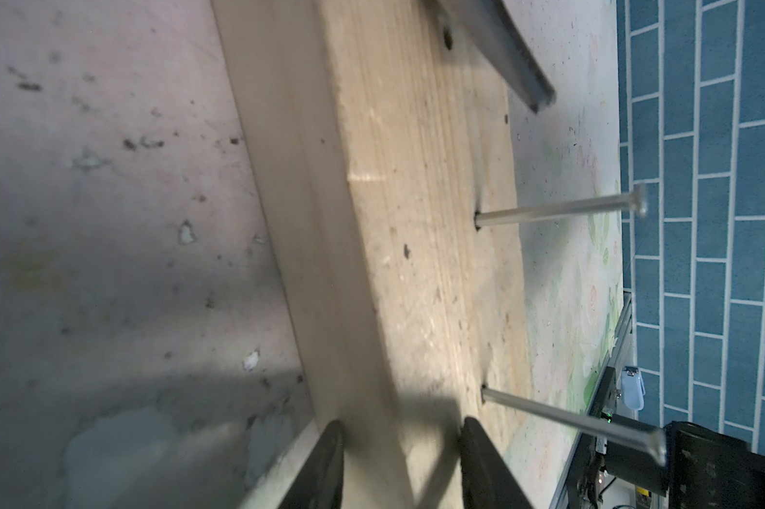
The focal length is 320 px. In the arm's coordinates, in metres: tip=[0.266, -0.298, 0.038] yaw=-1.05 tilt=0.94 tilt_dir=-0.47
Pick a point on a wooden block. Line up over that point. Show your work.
Wooden block: at (371, 112)
Where the gripper would land: (401, 423)
Gap right in the image ≈ -0.022 m
Gap up in the image ≈ 0.076 m
Image right, in the arm's axes = (cos(yaw), sin(yaw)) = (cos(-1.05), sin(-1.05)) = (0.498, -0.867)
Image up, in the arm's axes = (-sin(yaw), cos(yaw)) = (0.867, 0.498)
Move = gap right × image right + gap up × image up = -0.022 × (0.498, -0.867) + 0.076 × (0.867, 0.498) = (0.055, 0.057) m
Target = tip + move = (0.266, -0.298) + (0.055, 0.057) = (0.321, -0.241) m
Length of the move = √(0.055² + 0.057²) = 0.079 m
Lined up before the move (within 0.02 m)? 0.079 ≥ 0.02, so no
